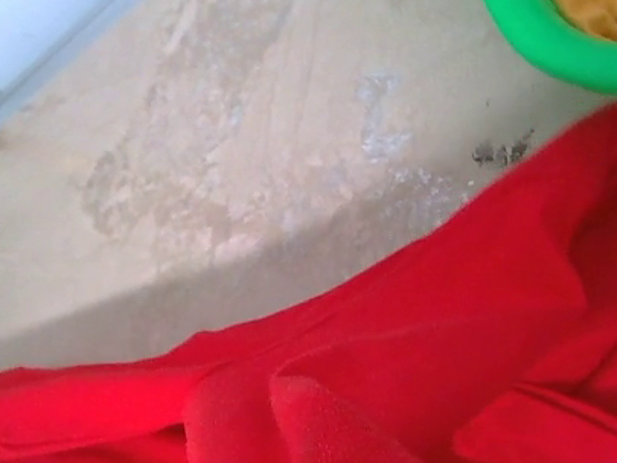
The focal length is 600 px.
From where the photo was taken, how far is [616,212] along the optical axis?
0.271 metres

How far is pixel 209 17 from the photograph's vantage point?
471 millimetres

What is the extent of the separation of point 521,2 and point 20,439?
40.6 cm

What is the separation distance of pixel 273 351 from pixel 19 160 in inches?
15.69

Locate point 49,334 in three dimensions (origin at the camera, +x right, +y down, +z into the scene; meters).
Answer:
(-0.226, 0.090, 0.517)

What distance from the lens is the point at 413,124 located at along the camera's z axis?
351mm

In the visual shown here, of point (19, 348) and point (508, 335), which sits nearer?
point (508, 335)

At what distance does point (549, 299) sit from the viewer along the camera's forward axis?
25.4 cm

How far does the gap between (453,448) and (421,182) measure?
145 mm

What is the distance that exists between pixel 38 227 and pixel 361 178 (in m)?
0.342

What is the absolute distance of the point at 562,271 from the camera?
0.259 meters

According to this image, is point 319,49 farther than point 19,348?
No

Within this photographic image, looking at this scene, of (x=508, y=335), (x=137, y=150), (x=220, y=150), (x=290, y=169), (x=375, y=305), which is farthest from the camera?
(x=137, y=150)

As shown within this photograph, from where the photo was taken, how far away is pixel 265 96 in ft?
1.385

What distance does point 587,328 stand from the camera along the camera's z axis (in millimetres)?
266

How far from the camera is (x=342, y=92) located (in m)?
0.384

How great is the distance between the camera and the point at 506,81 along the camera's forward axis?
32.4 cm

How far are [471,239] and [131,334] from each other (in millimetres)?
289

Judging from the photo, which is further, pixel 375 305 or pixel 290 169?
pixel 290 169

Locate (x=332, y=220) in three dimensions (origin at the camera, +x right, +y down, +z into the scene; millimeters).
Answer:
(15, -7, 371)

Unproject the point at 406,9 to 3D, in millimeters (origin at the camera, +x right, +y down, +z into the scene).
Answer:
(58, -132, 369)

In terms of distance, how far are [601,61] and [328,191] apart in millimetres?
194

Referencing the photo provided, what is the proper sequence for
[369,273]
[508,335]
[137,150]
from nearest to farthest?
[508,335], [369,273], [137,150]
